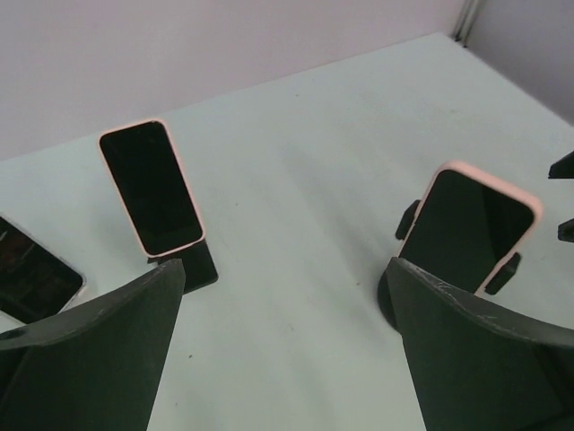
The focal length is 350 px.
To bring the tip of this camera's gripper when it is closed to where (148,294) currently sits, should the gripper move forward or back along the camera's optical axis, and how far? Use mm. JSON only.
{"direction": "back", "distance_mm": 36}

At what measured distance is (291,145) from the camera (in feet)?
1.99

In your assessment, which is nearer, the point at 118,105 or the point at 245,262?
the point at 245,262

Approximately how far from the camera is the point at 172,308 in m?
0.14

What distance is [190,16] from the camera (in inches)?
21.32

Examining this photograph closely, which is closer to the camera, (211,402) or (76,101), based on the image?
(211,402)

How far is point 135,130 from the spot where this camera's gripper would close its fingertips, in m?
0.29

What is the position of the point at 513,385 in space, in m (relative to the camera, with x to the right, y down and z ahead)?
(0.043, 0.032, 0.067)

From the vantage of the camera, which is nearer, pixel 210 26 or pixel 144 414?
pixel 144 414

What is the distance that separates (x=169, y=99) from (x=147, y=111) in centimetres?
4.6

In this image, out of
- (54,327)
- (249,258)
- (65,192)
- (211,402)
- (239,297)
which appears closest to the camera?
(54,327)

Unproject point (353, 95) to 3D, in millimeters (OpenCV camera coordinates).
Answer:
(124, -240, 683)

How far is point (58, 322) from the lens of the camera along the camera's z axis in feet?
0.28

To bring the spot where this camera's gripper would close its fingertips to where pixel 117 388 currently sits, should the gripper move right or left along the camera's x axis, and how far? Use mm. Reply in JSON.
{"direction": "left", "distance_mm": 45}

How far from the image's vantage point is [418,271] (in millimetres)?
126

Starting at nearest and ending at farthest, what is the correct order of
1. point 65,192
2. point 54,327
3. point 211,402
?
point 54,327
point 211,402
point 65,192

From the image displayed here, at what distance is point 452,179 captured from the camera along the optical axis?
252mm

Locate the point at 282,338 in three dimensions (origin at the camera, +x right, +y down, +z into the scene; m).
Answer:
(-0.009, 0.146, 0.423)

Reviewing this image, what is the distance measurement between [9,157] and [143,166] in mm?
372

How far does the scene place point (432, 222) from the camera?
28.2 cm

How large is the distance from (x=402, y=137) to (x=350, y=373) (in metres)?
0.41

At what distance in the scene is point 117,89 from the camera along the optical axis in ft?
1.89

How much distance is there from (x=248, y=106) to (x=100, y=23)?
0.870 feet

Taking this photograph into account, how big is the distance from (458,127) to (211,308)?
1.736 ft

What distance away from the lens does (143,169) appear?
1.255ft

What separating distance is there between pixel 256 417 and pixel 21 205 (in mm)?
472

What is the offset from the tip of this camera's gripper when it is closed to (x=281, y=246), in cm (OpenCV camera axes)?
(-1.1, 2.2, 34.6)
